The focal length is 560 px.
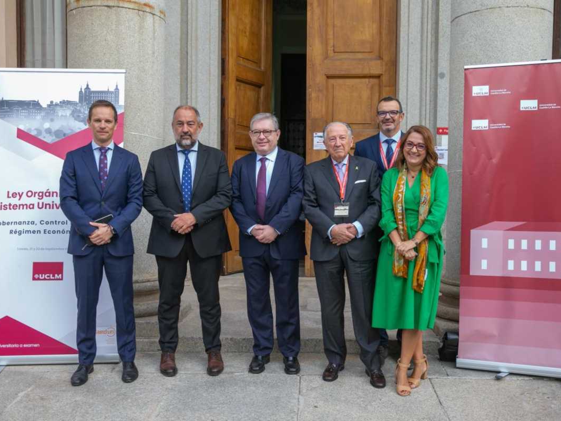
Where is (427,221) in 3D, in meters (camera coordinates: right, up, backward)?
(1.00, -0.07, -3.76)

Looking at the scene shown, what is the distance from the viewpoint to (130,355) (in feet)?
13.7

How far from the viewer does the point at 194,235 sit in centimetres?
415

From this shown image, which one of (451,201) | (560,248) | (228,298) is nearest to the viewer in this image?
(560,248)

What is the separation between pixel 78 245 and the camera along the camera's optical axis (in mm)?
4065

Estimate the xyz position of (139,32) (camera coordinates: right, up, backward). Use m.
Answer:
(-1.29, 1.62, -5.08)

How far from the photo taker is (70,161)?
13.5ft

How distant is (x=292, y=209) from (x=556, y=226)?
6.38 ft

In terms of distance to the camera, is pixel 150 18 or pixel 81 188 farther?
pixel 150 18

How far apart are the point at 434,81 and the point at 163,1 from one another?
335 centimetres

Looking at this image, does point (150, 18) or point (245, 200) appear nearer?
point (245, 200)

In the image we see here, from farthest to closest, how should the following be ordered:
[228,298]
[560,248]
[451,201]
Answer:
[228,298] → [451,201] → [560,248]

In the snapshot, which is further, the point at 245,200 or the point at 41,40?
the point at 41,40

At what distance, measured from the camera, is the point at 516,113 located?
4127mm

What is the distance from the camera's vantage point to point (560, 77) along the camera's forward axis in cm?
402

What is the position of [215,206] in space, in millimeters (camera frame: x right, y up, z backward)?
(-478, 33, -4123)

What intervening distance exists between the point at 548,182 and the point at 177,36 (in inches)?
192

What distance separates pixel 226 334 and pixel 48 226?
5.64 ft

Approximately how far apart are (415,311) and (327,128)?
4.78 ft

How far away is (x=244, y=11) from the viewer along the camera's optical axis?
7.50m

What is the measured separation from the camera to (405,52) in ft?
22.4

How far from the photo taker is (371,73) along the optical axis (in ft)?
23.3

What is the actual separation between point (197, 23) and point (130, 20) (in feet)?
7.07
